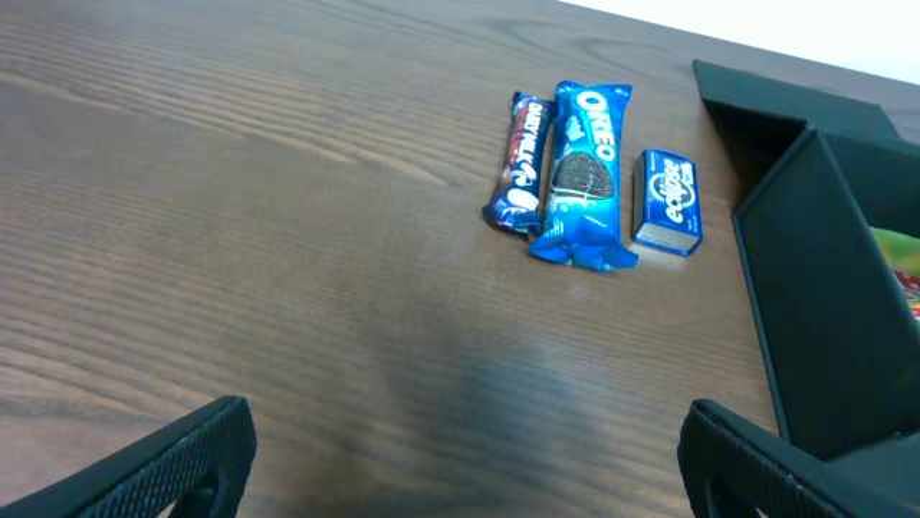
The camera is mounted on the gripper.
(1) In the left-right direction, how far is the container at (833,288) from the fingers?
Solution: Right 7.2 in.
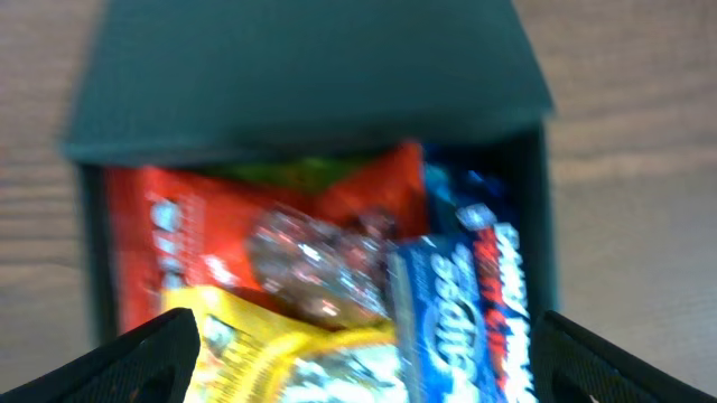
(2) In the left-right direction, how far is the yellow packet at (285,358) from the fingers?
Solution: Left 1.3 in.
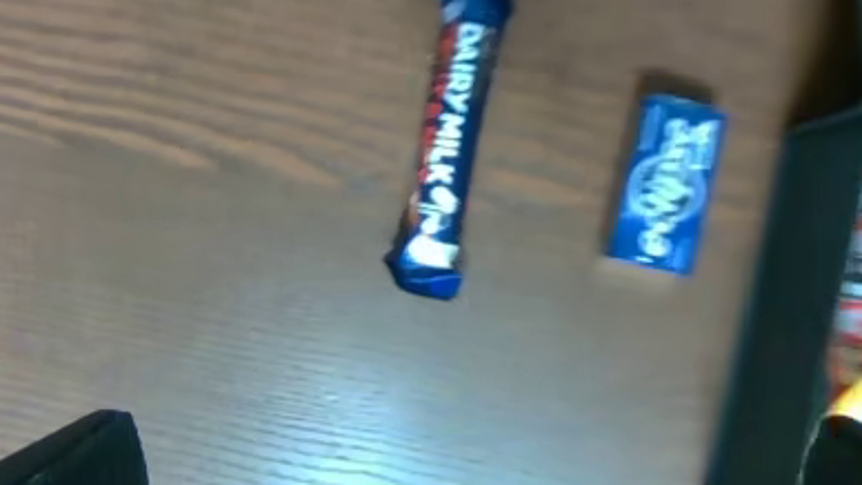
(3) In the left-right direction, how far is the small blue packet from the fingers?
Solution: Right 3.5 in.
